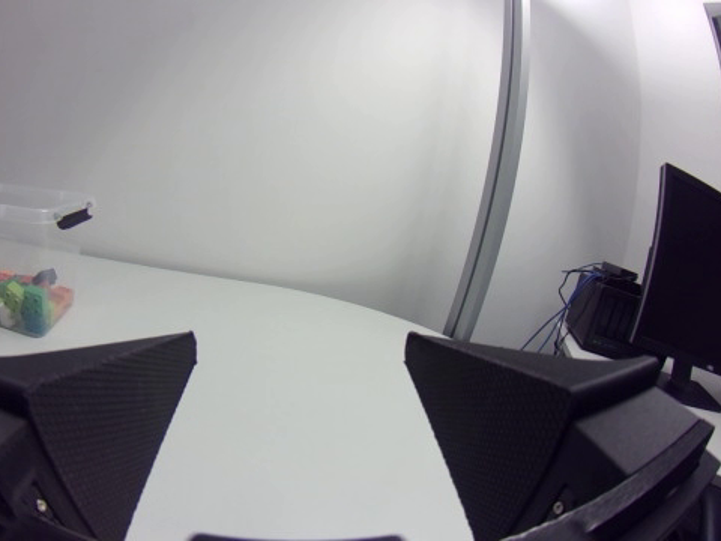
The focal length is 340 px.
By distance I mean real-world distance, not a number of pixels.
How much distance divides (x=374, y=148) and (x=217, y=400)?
2.211ft

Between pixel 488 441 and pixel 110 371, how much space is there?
9.0 cm

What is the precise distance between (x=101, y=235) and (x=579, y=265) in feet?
5.464

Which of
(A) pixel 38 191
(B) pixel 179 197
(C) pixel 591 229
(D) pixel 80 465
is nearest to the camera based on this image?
(D) pixel 80 465

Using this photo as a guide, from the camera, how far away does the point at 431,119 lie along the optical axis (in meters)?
0.834

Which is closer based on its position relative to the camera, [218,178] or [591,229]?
[218,178]

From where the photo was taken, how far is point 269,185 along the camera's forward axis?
29.22 inches

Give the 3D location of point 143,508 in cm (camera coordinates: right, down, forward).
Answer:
(-15.5, 18.9, 17.5)

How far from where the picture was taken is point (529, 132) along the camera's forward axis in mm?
962

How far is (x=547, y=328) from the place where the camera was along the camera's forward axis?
121.3 cm

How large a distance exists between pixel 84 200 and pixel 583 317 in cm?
122.0

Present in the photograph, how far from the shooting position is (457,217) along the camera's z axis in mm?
949

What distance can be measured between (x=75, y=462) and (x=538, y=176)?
4.063 ft

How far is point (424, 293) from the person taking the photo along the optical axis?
98.4cm

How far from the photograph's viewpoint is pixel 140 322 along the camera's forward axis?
0.442 metres

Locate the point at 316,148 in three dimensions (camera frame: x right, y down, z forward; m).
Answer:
(-0.098, -0.284, 0.754)

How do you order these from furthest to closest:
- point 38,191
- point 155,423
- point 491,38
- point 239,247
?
1. point 491,38
2. point 239,247
3. point 38,191
4. point 155,423

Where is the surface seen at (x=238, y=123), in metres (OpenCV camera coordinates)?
(-0.264, -0.327, 0.674)

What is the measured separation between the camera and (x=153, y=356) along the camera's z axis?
0.077 meters

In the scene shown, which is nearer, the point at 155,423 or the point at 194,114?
the point at 155,423

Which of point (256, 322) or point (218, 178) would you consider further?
point (218, 178)

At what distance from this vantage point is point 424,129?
83.6cm

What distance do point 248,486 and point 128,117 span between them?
75.3cm
